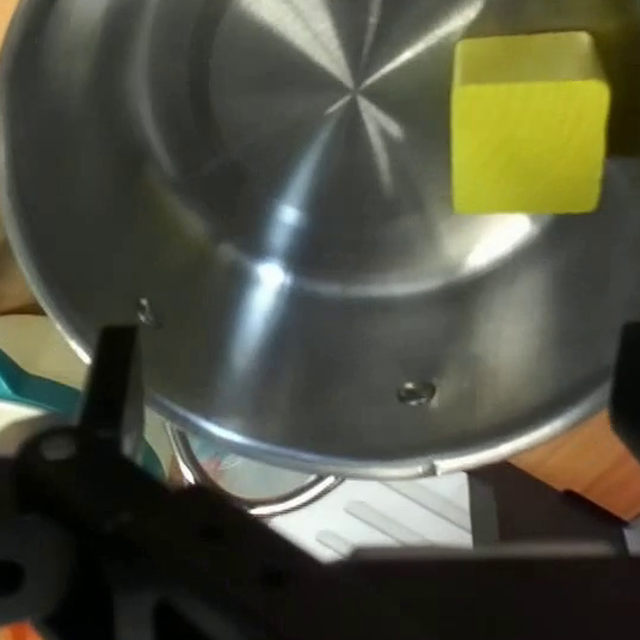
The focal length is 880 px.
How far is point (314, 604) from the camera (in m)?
0.077
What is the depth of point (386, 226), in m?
0.204
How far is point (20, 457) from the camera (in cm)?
11.1
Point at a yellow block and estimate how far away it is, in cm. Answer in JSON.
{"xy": [530, 85], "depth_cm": 16.0}
